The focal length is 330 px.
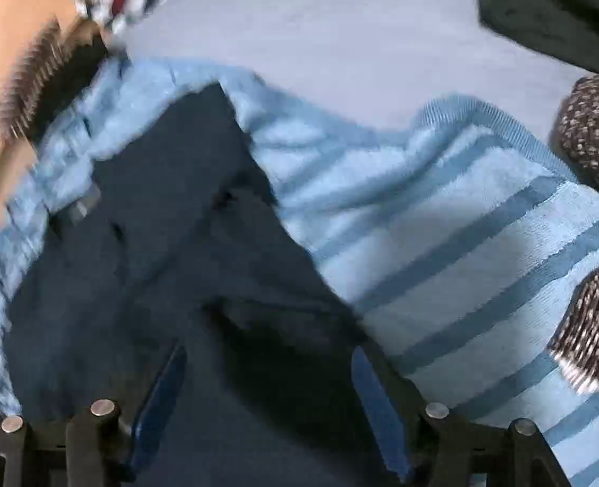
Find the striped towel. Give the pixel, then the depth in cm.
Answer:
[474, 227], 16.8 cm

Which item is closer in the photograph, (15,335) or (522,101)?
(522,101)

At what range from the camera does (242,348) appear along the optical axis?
0.188m

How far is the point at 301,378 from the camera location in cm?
17.3

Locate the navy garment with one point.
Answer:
(134, 259)

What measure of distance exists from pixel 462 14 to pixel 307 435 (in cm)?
33.8

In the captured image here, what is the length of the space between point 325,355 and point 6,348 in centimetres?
55.7

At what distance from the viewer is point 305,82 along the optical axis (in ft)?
0.854

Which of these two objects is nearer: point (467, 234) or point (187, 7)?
point (467, 234)

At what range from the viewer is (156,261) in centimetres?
24.9

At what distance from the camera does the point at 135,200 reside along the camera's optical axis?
0.963 feet

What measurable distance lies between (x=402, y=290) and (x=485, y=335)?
0.179 feet

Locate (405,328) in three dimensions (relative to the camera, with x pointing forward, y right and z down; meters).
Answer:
(0.171, 0.059, 0.046)

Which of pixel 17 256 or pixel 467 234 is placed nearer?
pixel 467 234

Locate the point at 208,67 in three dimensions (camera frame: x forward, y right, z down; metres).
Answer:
(0.338, -0.103, -0.210)

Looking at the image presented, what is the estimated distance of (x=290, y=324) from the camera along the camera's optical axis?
0.618 ft

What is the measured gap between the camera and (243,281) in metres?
0.205

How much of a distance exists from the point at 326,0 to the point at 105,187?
0.338 meters

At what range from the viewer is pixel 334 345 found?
178 mm
